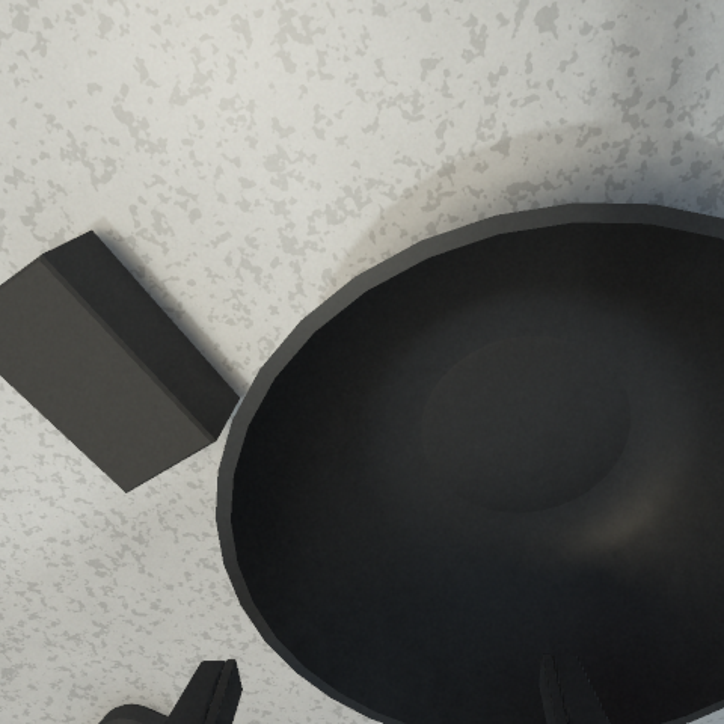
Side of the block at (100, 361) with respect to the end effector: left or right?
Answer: Left.
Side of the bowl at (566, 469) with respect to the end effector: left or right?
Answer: Right.
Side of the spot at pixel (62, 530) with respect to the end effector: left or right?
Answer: Left.
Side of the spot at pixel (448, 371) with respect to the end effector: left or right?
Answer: Right.
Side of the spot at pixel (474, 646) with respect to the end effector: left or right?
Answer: Right.
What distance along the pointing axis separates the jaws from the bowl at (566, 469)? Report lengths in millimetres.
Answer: Roughly 48 mm.
